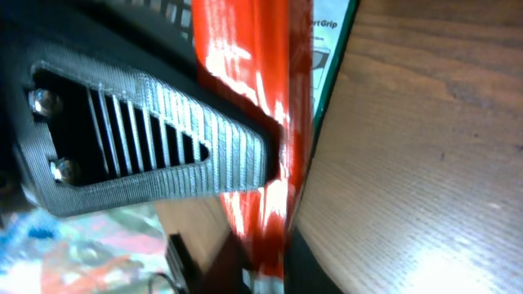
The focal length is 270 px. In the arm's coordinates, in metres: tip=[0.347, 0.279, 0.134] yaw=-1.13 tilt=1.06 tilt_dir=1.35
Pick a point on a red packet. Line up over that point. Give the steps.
Red packet: pixel (251, 33)
Where the gripper would land: (435, 215)
Error right in the image ≈ 0.033 m, ignoring height (the point only appears left of the landing spot because of the viewpoint)
Error up in the image ≈ 0.055 m
Image right, in the arm's axes = (cos(yaw), sin(yaw)) = (cos(-1.13), sin(-1.13)) = (0.427, -0.904)
Image up, in the arm's axes = (-sin(yaw), cos(yaw)) = (0.904, 0.427)
Move = error right × image right + error up × image up = 0.033 × (0.427, -0.904) + 0.055 × (0.904, 0.427) = (0.064, -0.006) m
Target = tip + move = (0.347, 0.279) + (0.064, -0.006) = (0.411, 0.273) m
Length of the move = √(0.064² + (-0.006)²) = 0.064 m
Lined up already (within 0.02 m)? 0.064 ≥ 0.02, so no
